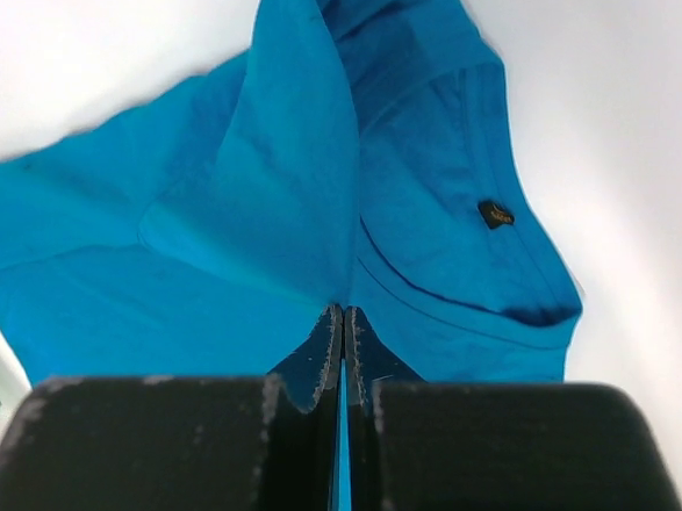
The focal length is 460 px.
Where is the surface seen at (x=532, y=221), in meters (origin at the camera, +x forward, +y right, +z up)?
(0.264, 0.113, 0.020)

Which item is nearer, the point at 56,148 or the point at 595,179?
the point at 595,179

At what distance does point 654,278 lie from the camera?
0.827 ft

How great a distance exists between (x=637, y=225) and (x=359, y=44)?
188 mm

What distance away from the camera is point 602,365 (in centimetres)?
28.6

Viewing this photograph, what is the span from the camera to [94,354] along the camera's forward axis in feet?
1.734

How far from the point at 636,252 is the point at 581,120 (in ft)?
0.270

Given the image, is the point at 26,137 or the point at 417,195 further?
the point at 26,137

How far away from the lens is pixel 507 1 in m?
0.227

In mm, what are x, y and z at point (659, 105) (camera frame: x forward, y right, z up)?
(219, 158, 75)

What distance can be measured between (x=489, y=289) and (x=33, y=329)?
0.556 meters

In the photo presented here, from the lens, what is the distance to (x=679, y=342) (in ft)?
0.857

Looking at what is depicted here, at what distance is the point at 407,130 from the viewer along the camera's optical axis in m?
0.270

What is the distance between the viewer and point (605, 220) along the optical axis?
25.0 centimetres

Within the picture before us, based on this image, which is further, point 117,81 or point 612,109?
point 117,81

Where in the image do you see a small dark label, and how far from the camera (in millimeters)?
[495,213], 269 millimeters

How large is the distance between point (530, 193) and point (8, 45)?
1.435ft

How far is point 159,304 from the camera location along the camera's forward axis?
1.438ft
